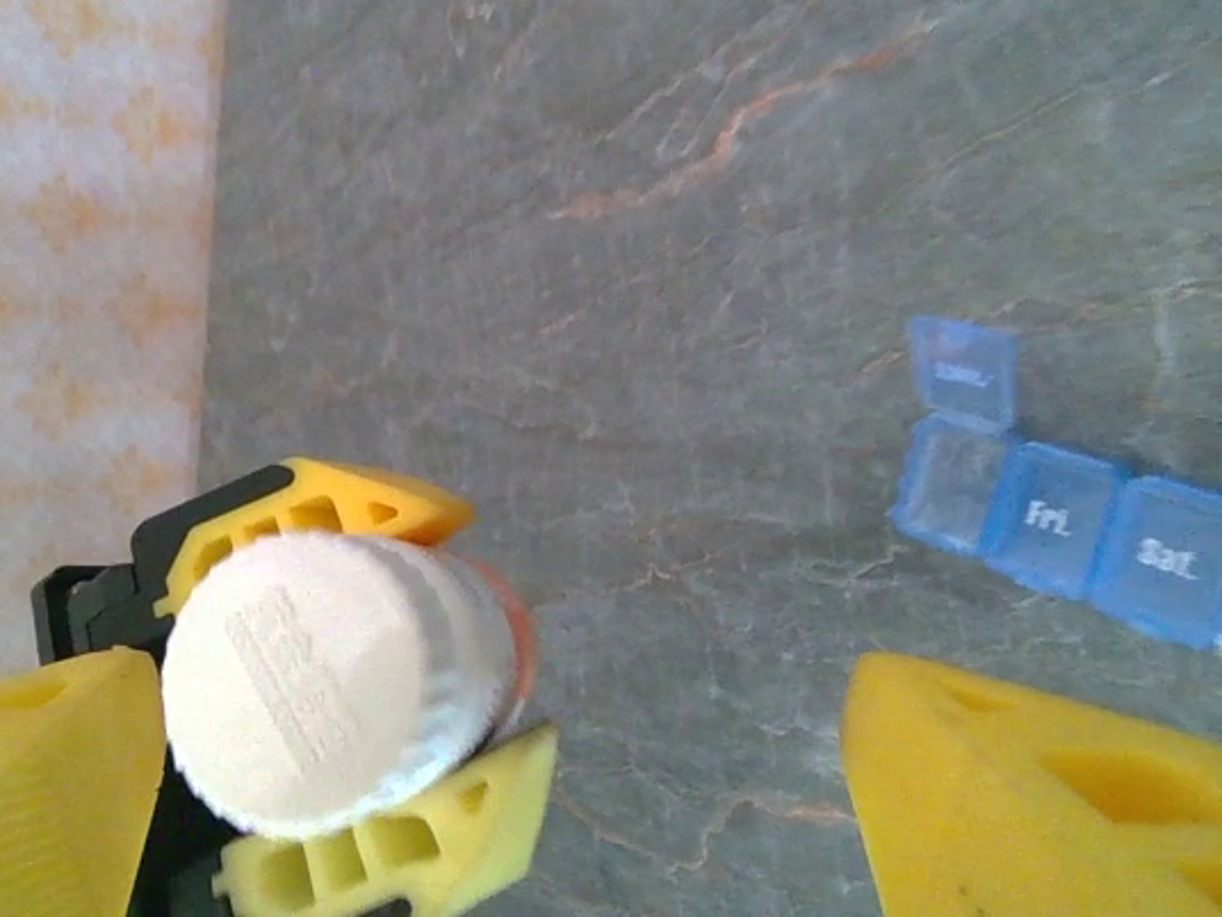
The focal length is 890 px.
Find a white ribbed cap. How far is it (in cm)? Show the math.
Position in the image: (338, 667)
Opposite edges: (338, 534), (338, 826)
Span in the image = 826 - 534 = 292 px
True span ≈ 3.9 cm
Distance from the camera = focal length · true span / span in the image = 890 · 3.9 / 292 = 11.9 cm
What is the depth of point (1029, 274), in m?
0.272
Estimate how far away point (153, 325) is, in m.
0.717
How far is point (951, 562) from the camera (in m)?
0.290
